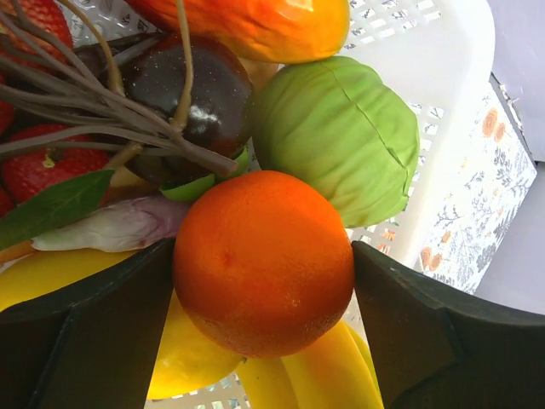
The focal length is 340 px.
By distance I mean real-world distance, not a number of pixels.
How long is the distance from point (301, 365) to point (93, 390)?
0.303 feet

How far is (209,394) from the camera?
18.0 centimetres

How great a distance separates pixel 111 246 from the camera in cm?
14.5

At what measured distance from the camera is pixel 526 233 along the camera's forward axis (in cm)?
61.7

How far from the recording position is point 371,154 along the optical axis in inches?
5.79

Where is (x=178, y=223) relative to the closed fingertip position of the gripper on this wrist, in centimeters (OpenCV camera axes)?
(-4.0, -1.0, 0.8)

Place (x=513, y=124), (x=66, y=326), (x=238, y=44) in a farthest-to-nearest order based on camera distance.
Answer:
(x=513, y=124)
(x=238, y=44)
(x=66, y=326)

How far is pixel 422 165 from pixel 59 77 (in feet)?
0.644

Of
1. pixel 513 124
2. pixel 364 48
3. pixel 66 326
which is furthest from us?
pixel 513 124

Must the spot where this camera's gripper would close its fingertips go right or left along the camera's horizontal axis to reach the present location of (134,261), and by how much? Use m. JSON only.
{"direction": "left", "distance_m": 0.043}

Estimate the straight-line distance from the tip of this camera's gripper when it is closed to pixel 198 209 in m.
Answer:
0.041

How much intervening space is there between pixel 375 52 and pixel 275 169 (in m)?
0.116

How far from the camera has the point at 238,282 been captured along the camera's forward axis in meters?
0.106

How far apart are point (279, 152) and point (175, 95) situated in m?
0.059

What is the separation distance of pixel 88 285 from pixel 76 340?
0.85 inches

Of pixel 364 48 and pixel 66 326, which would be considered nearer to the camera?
pixel 66 326

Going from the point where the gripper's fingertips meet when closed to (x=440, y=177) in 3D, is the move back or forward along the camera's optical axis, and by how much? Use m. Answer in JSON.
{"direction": "forward", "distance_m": 0.058}

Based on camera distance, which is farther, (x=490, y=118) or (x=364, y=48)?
(x=490, y=118)

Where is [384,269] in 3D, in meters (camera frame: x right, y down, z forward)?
(0.039, 0.020, 0.109)

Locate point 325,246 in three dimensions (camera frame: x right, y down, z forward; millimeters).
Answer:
(20, 13, 114)

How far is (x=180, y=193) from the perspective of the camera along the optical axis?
14.0 cm

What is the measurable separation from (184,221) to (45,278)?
2.63 inches

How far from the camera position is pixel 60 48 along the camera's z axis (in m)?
0.104

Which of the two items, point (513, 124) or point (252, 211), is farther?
point (513, 124)

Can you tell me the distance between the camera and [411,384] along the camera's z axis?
0.088 metres

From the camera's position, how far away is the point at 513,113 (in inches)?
18.81

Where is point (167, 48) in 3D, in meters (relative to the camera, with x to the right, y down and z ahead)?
(-0.036, -0.058, 0.120)
